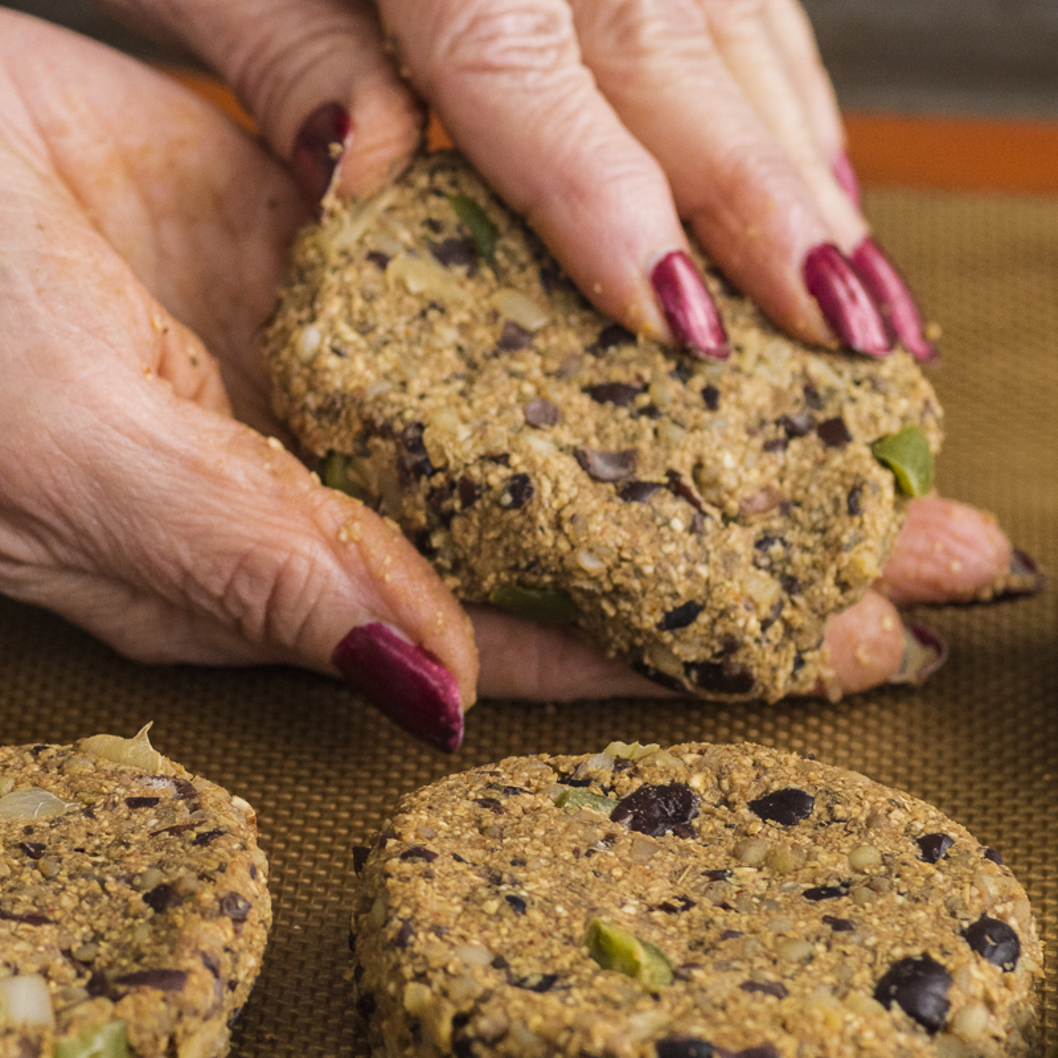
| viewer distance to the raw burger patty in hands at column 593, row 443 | 11 in |
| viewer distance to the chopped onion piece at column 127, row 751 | 10 in |
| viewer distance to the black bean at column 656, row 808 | 10 in |
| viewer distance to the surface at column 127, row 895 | 9 in |
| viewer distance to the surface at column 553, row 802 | 10 in |
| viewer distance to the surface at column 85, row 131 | 13 in |
